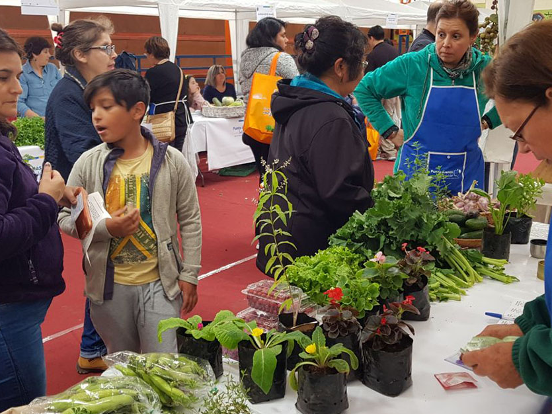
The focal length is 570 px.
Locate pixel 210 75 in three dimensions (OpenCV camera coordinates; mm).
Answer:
(-946, -1895, 8300)

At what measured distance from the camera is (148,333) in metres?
2.31

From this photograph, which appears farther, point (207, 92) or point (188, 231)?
point (207, 92)

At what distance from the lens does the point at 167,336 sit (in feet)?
7.19

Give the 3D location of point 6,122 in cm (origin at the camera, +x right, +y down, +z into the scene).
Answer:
(-86, -27, 183)

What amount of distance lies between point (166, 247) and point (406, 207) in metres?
0.94

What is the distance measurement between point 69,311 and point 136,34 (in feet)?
36.3

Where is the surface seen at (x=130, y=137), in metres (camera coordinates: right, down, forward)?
(-0.57, -0.27, 2.26)

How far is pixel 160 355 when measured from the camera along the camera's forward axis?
1388 millimetres

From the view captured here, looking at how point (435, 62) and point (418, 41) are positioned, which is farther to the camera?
point (418, 41)

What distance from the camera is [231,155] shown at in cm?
767

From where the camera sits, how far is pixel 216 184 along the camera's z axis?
7634 millimetres

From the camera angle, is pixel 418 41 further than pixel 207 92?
No

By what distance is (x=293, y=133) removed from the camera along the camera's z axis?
231 cm

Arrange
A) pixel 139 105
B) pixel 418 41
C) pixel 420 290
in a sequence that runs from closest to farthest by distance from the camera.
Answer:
1. pixel 420 290
2. pixel 139 105
3. pixel 418 41

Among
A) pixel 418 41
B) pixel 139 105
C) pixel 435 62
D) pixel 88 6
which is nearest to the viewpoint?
pixel 139 105

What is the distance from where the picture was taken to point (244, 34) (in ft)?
30.4

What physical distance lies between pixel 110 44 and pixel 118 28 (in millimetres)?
11489

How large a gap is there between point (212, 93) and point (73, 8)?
211 centimetres

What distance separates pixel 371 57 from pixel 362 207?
5230 millimetres

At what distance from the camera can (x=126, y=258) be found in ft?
7.38

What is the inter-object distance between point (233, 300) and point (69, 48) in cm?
207

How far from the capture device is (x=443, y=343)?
1.69 meters
